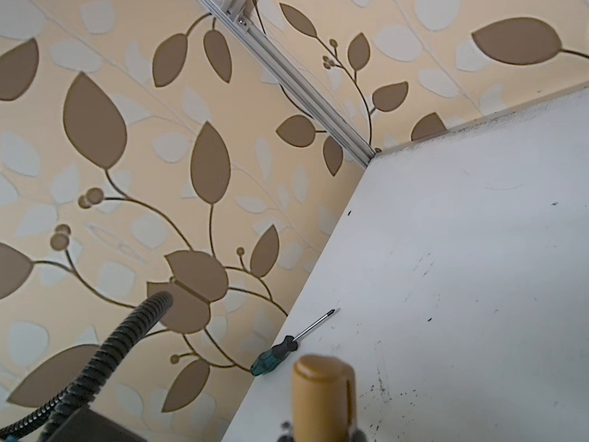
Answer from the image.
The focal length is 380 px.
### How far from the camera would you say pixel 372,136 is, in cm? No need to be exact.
88 cm

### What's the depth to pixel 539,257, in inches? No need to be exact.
15 in

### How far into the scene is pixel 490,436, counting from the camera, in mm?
322 mm

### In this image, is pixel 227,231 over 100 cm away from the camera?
No

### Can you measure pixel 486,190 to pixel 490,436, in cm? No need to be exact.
31 cm

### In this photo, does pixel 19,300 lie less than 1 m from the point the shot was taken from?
Yes

